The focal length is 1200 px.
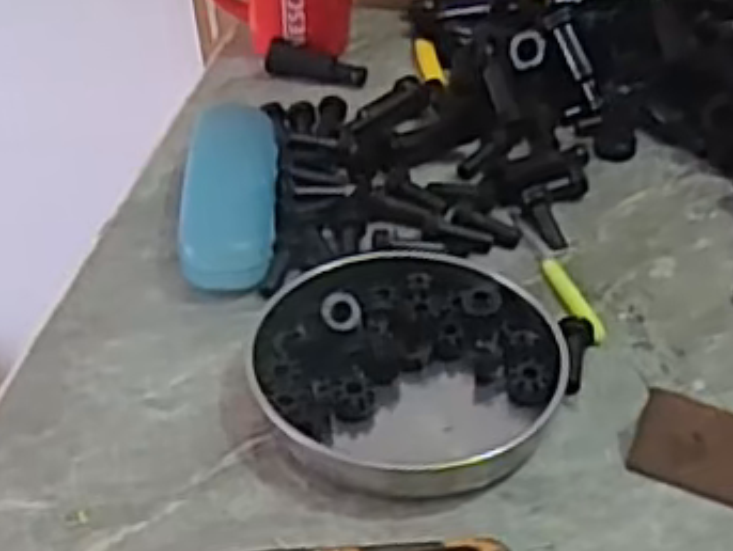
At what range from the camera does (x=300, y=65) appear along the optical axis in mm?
795

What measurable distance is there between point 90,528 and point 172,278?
6.54 inches

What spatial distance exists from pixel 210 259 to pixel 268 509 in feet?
0.503

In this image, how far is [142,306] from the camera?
60.6 centimetres

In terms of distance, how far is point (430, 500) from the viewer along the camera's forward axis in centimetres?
50.4

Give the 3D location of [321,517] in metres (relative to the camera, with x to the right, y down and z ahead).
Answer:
(-0.019, 0.100, 0.496)

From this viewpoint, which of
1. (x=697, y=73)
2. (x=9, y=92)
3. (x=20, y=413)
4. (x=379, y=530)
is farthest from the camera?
(x=9, y=92)

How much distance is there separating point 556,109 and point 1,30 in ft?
1.891

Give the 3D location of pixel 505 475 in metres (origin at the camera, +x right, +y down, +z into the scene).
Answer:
(0.059, 0.085, 0.516)

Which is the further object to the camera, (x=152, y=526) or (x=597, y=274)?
(x=597, y=274)

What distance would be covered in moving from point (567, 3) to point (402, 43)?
0.453 ft

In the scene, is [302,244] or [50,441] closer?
[50,441]

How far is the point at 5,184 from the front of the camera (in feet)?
3.687

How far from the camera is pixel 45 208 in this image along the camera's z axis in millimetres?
1122

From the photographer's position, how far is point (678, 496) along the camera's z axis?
0.512m

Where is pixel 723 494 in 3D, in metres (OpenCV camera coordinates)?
(0.150, 0.092, 0.510)

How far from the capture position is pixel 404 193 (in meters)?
0.669

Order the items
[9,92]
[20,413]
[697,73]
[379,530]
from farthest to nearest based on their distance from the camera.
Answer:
1. [9,92]
2. [697,73]
3. [20,413]
4. [379,530]

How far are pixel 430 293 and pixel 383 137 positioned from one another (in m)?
0.165

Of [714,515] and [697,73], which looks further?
[697,73]

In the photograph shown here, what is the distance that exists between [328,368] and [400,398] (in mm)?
40

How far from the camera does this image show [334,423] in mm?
545

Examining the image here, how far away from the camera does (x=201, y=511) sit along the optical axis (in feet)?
1.639
